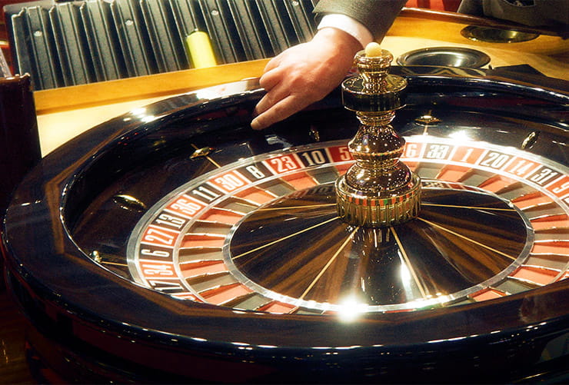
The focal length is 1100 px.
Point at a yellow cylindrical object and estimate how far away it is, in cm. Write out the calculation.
Pixel: (200, 50)
Edges: (193, 31), (207, 66)
Apparent size = sqrt((207 - 193)^2 + (66 - 31)^2) = 38 px
True size ≈ 5.7 cm
Depth = focal length * true size / apparent size = 1100 * 5.7 / 38 = 165.0 cm
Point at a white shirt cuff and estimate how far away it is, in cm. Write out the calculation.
Pixel: (347, 27)
Edges: (322, 17), (373, 38)
Apparent size = sqrt((373 - 322)^2 + (38 - 17)^2) = 55 px
True size ≈ 7.1 cm
Depth = focal length * true size / apparent size = 1100 * 7.1 / 55 = 142.0 cm
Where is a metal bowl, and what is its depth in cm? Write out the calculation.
Pixel: (444, 57)
Edges: (398, 57), (489, 58)
Apparent size = sqrt((489 - 398)^2 + (58 - 57)^2) = 91 px
True size ≈ 13.4 cm
Depth = focal length * true size / apparent size = 1100 * 13.4 / 91 = 162.0 cm
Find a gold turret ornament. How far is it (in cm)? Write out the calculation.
Pixel: (376, 147)
Edges: (373, 43), (379, 226)
Apparent size = sqrt((379 - 373)^2 + (226 - 43)^2) = 183 px
True size ≈ 18.8 cm
Depth = focal length * true size / apparent size = 1100 * 18.8 / 183 = 113.0 cm
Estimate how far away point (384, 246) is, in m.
1.097
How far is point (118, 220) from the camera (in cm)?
118.8
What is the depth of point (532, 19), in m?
1.706
